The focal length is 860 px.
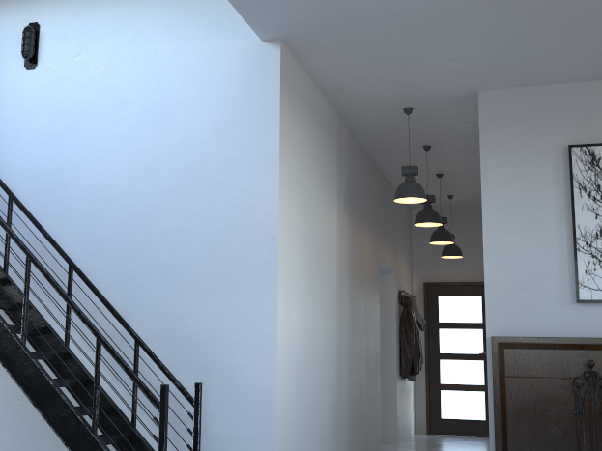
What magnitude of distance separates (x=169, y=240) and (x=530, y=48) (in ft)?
9.94

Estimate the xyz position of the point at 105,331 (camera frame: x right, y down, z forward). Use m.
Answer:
(-1.44, 0.78, 6.24)

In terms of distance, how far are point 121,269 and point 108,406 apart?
3.34ft

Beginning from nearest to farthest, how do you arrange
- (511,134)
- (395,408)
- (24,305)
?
(24,305) < (511,134) < (395,408)

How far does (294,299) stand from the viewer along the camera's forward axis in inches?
251

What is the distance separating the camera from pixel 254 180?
20.1ft

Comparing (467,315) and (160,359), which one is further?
(467,315)

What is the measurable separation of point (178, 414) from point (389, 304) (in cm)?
568

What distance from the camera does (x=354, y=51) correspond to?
6.52 metres

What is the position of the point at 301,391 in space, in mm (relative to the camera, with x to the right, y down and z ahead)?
(-5, 1243, 6476)

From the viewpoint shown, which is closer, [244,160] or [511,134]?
[244,160]

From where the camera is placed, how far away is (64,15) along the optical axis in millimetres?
6758

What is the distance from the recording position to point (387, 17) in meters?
5.88

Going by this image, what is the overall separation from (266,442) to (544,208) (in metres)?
3.06

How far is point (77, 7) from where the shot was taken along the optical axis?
6.74 meters

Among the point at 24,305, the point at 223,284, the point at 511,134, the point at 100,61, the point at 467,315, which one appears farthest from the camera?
the point at 467,315

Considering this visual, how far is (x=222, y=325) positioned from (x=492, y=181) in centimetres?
273

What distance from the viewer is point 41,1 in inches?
269

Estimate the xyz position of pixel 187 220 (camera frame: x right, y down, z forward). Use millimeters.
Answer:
(-826, -35, 6211)

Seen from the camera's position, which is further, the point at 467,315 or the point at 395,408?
the point at 467,315

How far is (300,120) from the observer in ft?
22.1

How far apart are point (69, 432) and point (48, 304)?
1394 millimetres

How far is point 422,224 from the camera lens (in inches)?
370
